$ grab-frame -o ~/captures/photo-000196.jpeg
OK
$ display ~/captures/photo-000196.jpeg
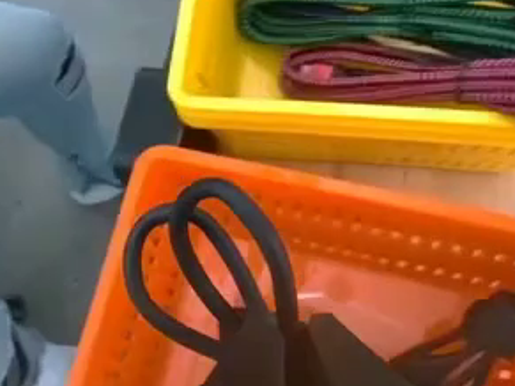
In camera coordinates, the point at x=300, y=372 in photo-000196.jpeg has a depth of 8.6 cm.
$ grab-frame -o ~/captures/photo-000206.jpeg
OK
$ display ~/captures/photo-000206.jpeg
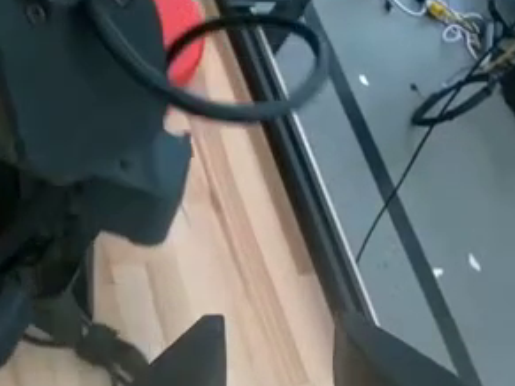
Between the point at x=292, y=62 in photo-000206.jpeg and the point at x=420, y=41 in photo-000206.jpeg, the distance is 70.8 cm.
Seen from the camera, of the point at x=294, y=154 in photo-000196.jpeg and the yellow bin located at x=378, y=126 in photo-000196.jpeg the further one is the point at x=294, y=154 in photo-000196.jpeg.
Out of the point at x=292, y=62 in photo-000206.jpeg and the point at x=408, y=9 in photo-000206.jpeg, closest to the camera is the point at x=292, y=62 in photo-000206.jpeg.
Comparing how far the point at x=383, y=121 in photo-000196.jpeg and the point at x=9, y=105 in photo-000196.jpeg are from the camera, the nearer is the point at x=383, y=121 in photo-000196.jpeg.
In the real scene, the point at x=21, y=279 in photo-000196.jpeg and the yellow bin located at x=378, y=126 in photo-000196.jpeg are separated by 95.6 cm, point to point.
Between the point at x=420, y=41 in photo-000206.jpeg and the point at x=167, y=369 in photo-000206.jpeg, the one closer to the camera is the point at x=167, y=369 in photo-000206.jpeg.
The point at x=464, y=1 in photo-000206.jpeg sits 271.4 cm from the camera.
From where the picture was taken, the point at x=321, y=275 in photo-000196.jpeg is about 22.7 cm away.
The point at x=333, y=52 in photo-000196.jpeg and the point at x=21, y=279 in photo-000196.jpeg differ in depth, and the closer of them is the point at x=333, y=52 in photo-000196.jpeg.
